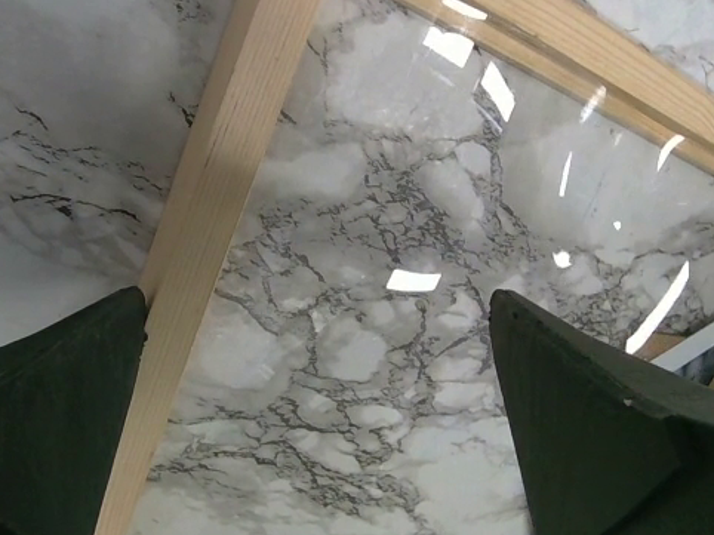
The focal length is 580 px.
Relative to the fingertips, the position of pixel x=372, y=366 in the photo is lower.
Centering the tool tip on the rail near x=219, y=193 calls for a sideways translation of 26 mm left.
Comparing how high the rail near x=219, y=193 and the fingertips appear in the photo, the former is higher.
